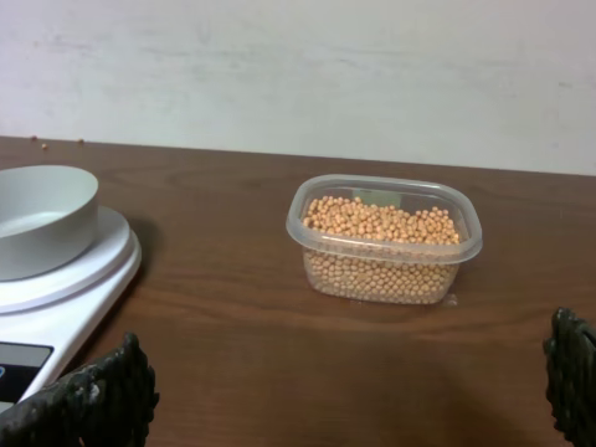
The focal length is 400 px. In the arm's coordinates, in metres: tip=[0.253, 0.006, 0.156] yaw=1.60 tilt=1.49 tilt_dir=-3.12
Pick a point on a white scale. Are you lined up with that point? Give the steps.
White scale: at (19, 323)
Spot straight below the gripper: below the image
Offset right in the image ≈ -0.217 m
Offset up in the image ≈ 0.144 m
Image right, in the arm's axes = (cos(yaw), sin(yaw)) = (cos(1.60), sin(1.60)) = (-0.029, 1.000)
Image up, in the arm's axes = (-sin(yaw), cos(yaw)) = (-1.000, -0.029)
Move = offset right * image right + offset up * image up = -0.217 * (-0.029, 1.000) + 0.144 * (-1.000, -0.029) = (-0.138, -0.221) m
Goal = tip + move = (0.253, 0.006) + (-0.138, -0.221) = (0.115, -0.215) m
Distance to move = sqrt((-0.138)^2 + (-0.221)^2) = 0.261 m
Lined up (within 0.02 m)? 0.261 >= 0.02, so no
